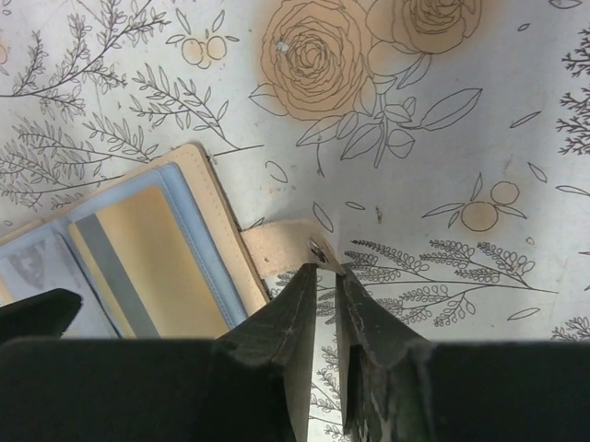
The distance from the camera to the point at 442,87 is 12.2 cm.
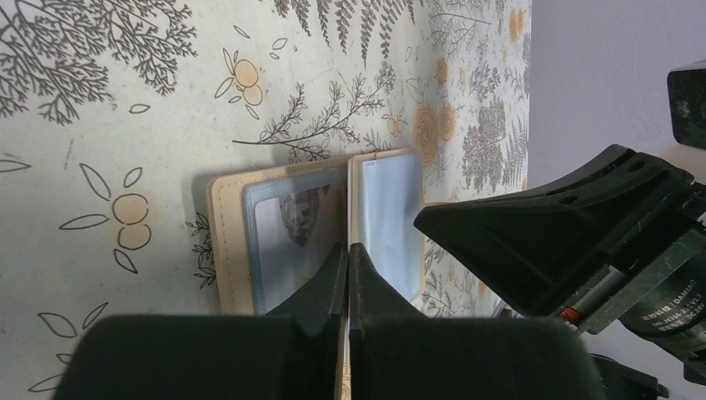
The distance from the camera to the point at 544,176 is 59.7 cm.
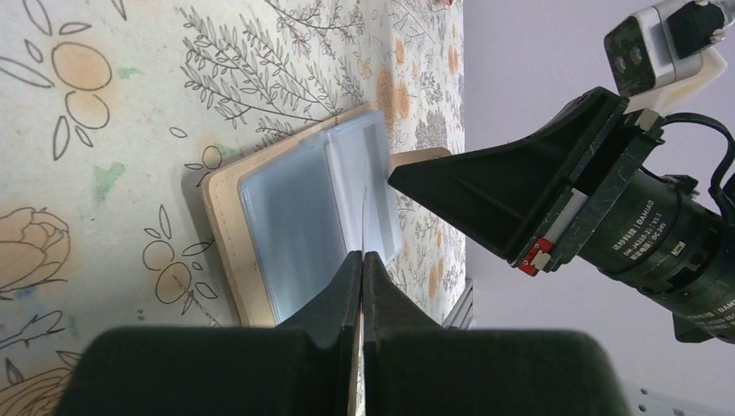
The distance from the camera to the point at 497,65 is 63.1 cm.
